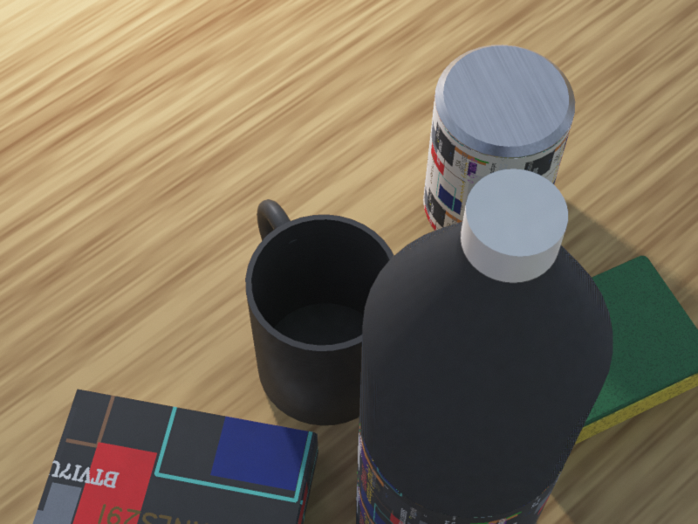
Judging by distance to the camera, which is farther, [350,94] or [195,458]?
[350,94]

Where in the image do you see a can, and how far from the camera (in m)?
(494, 124), 0.604 m

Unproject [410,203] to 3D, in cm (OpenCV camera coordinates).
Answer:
(3.7, -3.5, 71.0)

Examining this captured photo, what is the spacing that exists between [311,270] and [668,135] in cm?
25.8

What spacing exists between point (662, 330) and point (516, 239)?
32.3cm

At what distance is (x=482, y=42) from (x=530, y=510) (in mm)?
386

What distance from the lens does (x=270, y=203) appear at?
614 mm

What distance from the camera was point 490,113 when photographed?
0.608m

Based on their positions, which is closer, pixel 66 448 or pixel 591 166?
pixel 66 448

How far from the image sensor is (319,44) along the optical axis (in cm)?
77.1

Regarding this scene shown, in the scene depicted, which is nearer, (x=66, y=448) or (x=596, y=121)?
(x=66, y=448)

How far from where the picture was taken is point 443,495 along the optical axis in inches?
17.29

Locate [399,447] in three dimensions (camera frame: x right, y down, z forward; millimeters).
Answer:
(18, 67, 424)

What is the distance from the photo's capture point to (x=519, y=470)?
16.27 inches

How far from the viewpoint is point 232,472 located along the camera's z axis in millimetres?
595

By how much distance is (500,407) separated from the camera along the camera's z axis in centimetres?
38.0

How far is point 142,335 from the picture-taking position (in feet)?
2.185

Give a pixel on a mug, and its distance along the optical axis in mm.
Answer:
(313,306), 671 mm

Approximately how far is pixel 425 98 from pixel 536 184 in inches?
16.18
